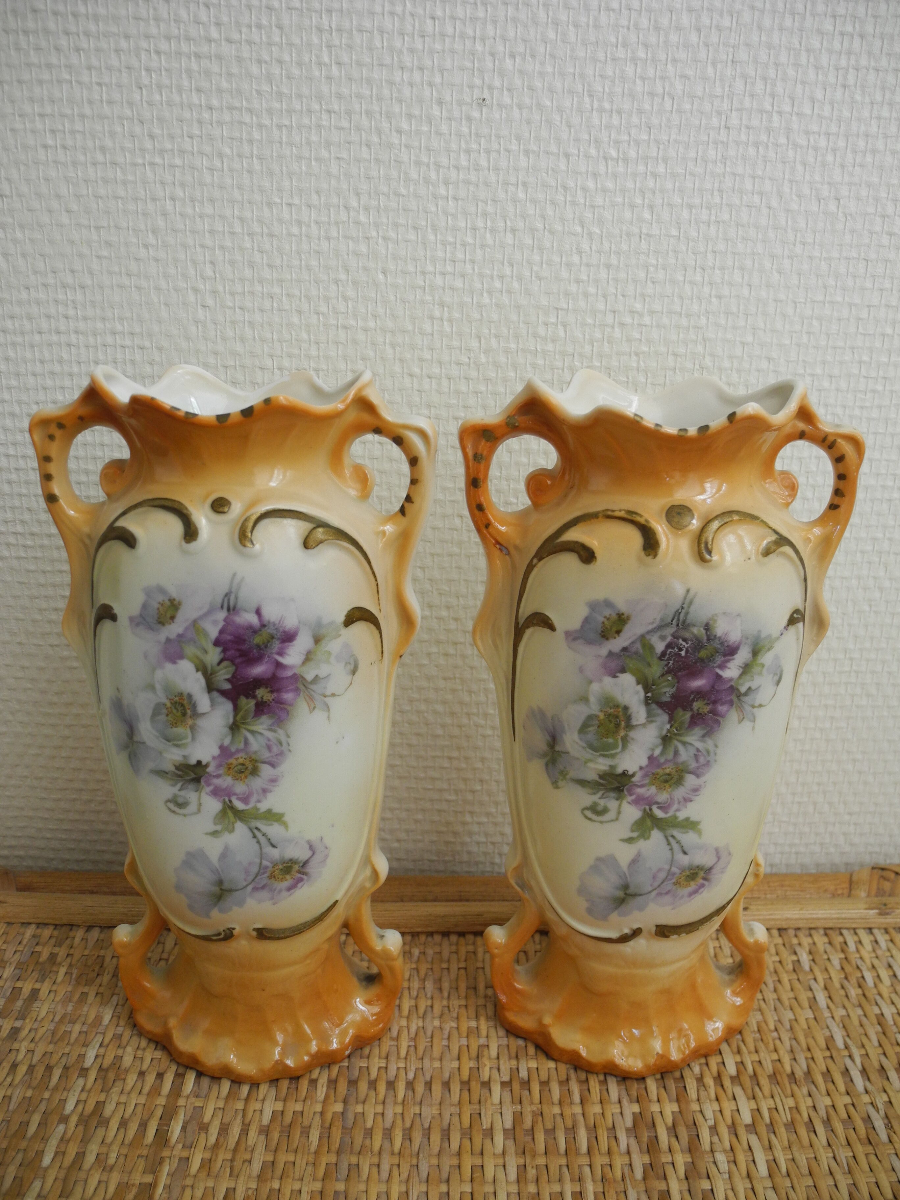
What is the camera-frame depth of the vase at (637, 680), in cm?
33.5
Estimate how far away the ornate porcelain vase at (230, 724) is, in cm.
33.1
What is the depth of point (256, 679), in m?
0.287
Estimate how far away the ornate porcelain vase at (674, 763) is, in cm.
33.5
